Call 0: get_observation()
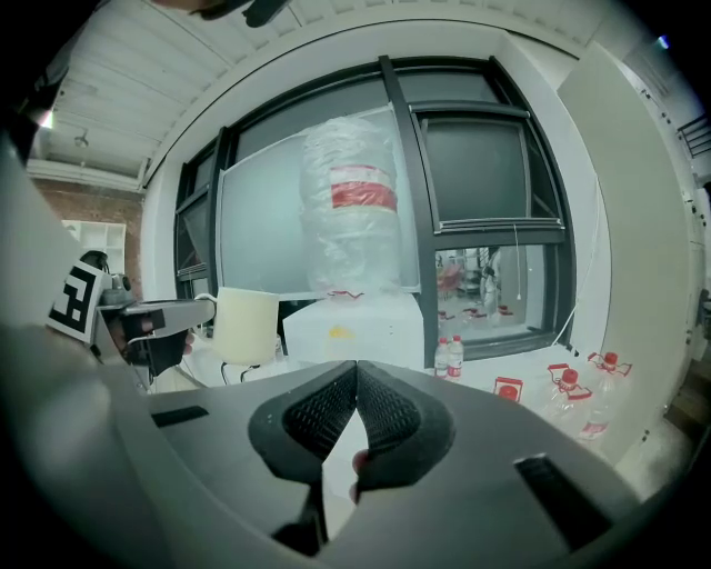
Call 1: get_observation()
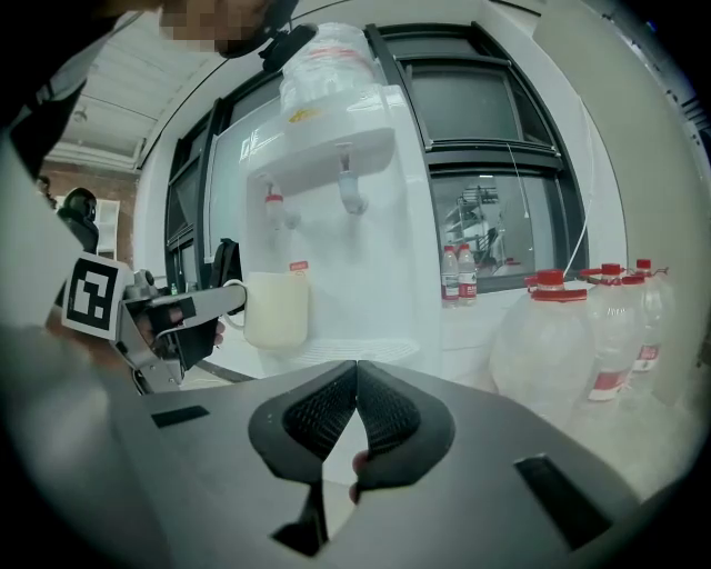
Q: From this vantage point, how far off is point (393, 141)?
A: 18.4 cm
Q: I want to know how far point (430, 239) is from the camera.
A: 18.5 cm
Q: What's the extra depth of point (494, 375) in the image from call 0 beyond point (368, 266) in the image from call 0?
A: 27.6 cm
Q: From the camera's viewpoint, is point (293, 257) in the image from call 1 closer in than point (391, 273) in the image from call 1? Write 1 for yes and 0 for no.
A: 0
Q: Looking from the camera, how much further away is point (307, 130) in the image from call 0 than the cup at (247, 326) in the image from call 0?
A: 80.4 cm
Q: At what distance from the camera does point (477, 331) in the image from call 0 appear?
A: 92.2 cm
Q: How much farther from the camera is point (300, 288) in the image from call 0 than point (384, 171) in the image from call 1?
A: 89.8 cm
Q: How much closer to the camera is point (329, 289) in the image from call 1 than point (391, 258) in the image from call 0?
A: 12.9 cm
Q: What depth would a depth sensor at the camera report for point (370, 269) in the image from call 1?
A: 23.1 cm
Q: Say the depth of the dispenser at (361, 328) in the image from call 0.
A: 31.5 cm
